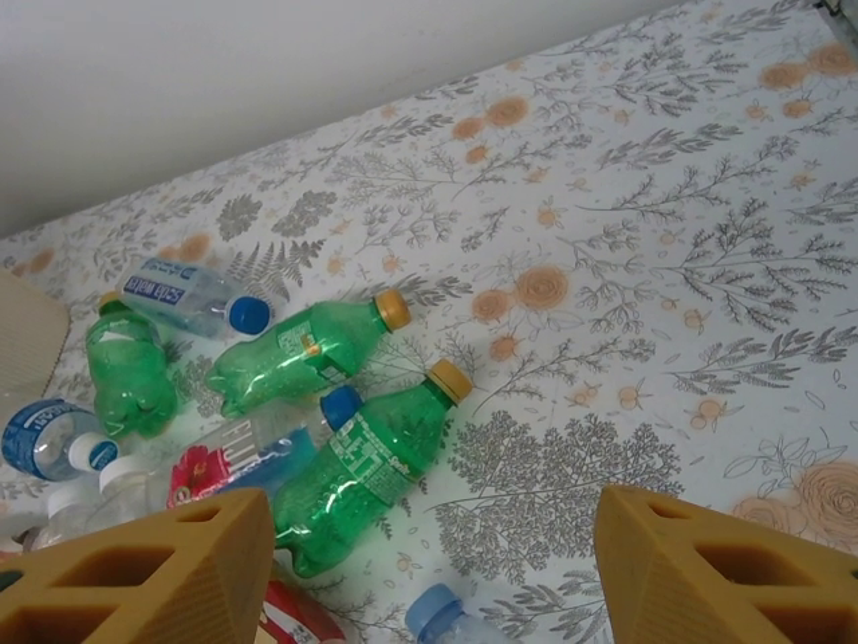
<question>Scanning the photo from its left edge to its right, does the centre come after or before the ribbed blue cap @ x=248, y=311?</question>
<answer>after</answer>
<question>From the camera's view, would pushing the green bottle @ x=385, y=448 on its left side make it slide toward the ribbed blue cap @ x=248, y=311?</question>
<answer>no</answer>
